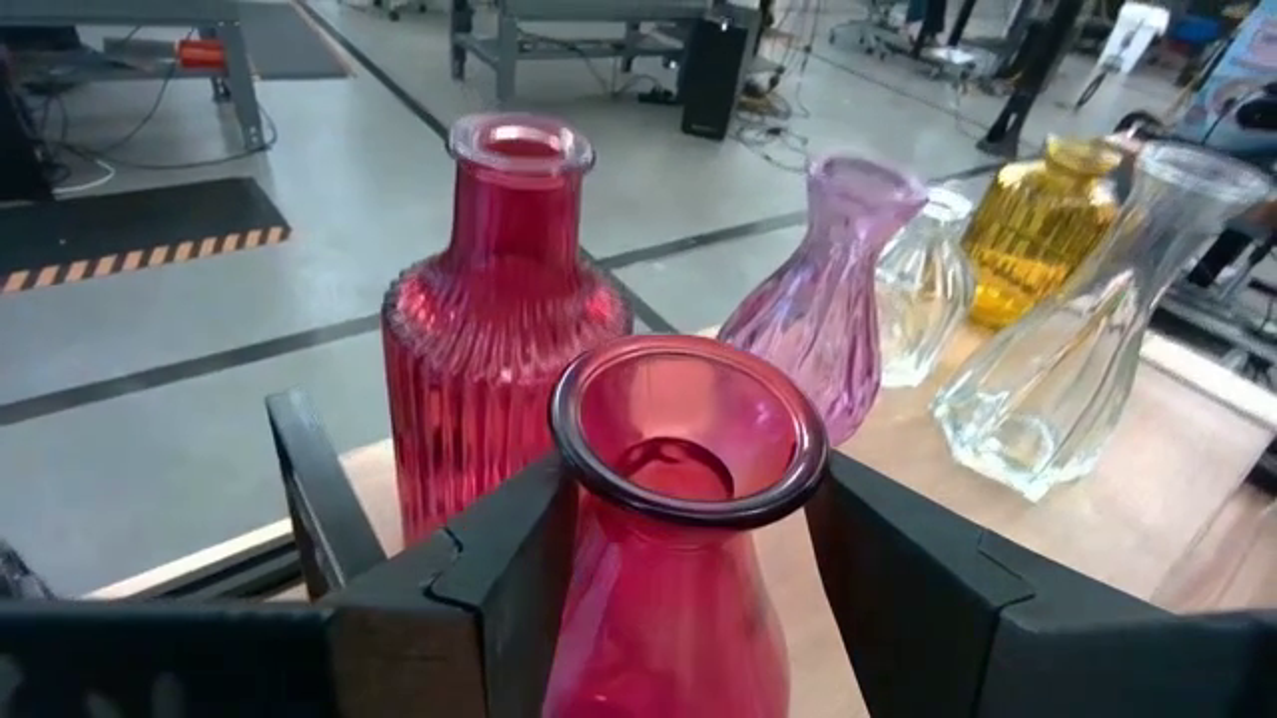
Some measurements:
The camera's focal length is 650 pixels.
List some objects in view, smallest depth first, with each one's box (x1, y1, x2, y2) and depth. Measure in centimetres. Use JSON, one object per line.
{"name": "purple glass vase", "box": [718, 156, 928, 447], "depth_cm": 20.6}
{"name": "clear glass vase", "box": [932, 142, 1271, 501], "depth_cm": 24.7}
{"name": "clear glass vase", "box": [876, 187, 976, 387], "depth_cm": 27.4}
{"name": "yellow glass bottle", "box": [962, 138, 1121, 329], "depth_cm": 32.1}
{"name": "black floor mat", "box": [0, 178, 289, 293], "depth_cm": 189.4}
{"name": "gray metal workbench", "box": [451, 0, 712, 102], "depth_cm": 311.6}
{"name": "black speaker", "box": [680, 8, 756, 140], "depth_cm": 324.6}
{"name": "black floor mat", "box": [239, 2, 349, 80], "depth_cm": 339.6}

